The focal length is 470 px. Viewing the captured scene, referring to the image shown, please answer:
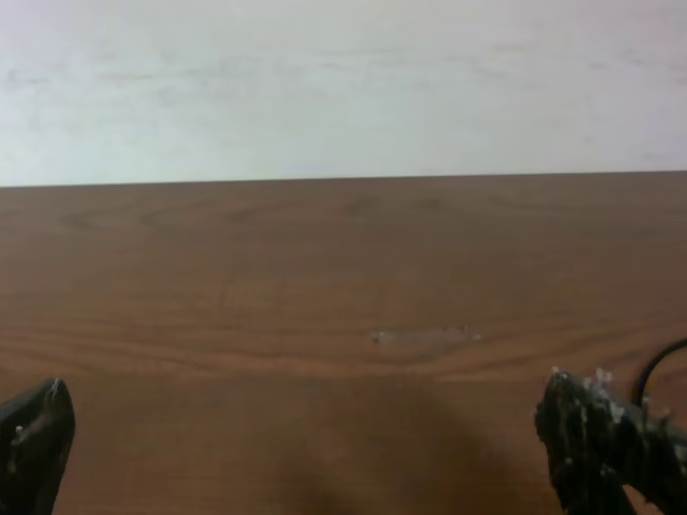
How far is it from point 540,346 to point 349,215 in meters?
0.247

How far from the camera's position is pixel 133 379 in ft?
1.047

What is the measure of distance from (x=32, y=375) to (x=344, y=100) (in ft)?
1.398

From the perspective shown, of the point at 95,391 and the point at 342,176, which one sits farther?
the point at 342,176

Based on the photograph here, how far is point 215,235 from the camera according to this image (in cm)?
48.9

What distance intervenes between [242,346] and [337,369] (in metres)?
0.075

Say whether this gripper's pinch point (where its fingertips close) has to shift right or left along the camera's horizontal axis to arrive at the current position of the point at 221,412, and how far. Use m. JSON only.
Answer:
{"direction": "left", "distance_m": 0.070}

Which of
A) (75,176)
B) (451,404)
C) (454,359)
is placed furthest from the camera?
(75,176)

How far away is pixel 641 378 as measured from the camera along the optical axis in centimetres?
32.8

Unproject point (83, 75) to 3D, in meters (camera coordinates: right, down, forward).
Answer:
(-0.313, -0.220, 0.528)

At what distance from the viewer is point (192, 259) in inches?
17.68

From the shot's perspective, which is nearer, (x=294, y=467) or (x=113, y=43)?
(x=294, y=467)

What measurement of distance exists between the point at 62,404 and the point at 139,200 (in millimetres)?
525

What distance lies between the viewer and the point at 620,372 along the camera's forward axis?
0.332m

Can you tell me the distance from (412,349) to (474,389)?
0.169 feet

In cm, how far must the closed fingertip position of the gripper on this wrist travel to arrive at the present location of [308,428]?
20.7

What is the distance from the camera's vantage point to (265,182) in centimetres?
60.0

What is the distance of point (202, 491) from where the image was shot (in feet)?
0.827

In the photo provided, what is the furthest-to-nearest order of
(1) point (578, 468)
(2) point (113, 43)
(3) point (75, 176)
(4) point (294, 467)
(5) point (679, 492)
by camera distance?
(3) point (75, 176)
(2) point (113, 43)
(4) point (294, 467)
(1) point (578, 468)
(5) point (679, 492)

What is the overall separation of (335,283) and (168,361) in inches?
6.15

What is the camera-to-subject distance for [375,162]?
59.4cm

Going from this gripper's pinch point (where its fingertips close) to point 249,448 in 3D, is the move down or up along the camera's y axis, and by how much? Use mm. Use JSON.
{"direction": "down", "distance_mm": 81}

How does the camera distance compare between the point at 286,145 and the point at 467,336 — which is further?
the point at 286,145

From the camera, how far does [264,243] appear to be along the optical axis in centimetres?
47.5

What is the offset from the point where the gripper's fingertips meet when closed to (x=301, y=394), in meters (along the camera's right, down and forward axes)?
(-0.019, 0.057, 0.217)

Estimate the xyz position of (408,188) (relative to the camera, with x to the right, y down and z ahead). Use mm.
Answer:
(78, -85, 581)

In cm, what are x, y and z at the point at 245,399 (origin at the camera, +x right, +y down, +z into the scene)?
(-6.6, 9.6, 30.7)
